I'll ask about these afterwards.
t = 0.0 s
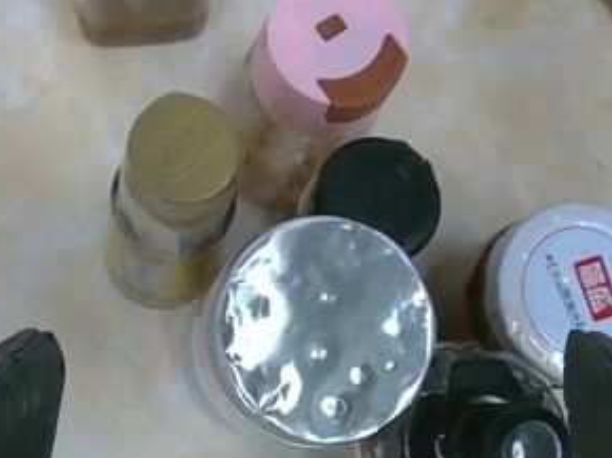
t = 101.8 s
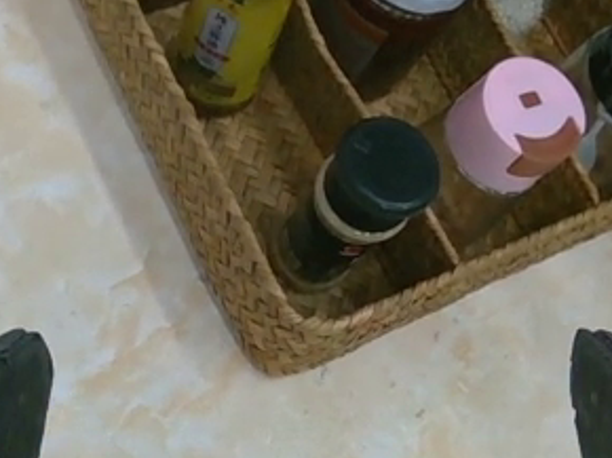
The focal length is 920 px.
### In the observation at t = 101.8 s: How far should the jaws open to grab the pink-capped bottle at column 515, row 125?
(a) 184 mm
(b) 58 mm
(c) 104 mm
(b)

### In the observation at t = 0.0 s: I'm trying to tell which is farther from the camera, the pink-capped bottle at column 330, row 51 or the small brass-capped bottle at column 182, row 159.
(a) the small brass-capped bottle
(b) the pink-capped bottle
(b)

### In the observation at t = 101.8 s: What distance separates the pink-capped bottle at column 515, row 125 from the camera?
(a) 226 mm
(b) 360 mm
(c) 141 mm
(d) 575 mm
(b)

